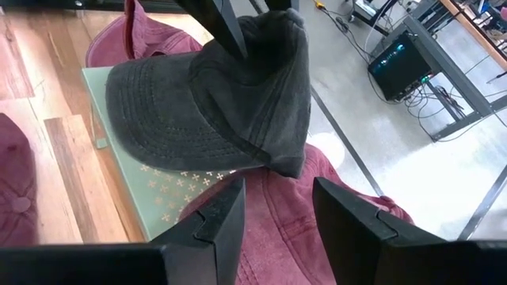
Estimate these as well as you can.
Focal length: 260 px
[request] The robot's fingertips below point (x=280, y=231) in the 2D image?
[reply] No.
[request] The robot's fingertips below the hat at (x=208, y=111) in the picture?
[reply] Yes.
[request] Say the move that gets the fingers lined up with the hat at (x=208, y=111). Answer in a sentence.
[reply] Move 5.3 centimetres to the left and 0.4 centimetres up.
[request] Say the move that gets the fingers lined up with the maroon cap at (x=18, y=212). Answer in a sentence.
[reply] Move 28.1 centimetres to the left and 11.9 centimetres down.
